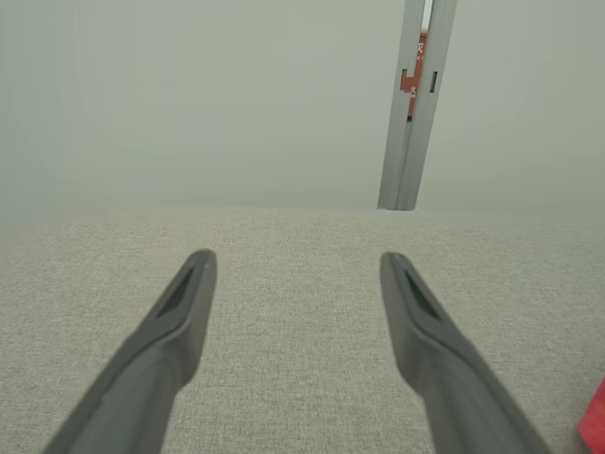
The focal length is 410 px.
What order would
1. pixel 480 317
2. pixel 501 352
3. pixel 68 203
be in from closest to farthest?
pixel 501 352, pixel 480 317, pixel 68 203

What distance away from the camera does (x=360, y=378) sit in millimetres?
259

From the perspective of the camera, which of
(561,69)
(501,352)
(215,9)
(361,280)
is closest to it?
(501,352)

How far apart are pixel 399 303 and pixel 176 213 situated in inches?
16.54

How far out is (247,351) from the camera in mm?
274

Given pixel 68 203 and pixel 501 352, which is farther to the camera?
pixel 68 203

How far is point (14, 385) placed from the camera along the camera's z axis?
9.54 inches

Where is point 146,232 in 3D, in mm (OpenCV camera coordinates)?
(-166, 5, 426)

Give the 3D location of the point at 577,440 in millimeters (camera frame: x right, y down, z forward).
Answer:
(156, 121, 229)

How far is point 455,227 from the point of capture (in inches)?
18.25

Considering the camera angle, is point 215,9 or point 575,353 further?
point 215,9

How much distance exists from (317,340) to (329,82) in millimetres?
552

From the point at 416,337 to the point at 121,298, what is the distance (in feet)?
0.966

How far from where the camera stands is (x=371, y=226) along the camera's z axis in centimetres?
45.6

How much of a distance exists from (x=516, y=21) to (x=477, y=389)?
2.589 ft

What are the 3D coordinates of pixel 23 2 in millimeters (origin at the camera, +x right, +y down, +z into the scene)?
(-459, -372, 648)

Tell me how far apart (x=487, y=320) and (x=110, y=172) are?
72.2 centimetres

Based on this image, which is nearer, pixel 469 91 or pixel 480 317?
pixel 480 317

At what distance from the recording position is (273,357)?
27.0 cm

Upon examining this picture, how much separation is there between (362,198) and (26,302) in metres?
0.626

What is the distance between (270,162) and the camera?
78.7 centimetres

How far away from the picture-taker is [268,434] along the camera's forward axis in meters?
0.223

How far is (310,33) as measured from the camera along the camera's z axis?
0.688 meters
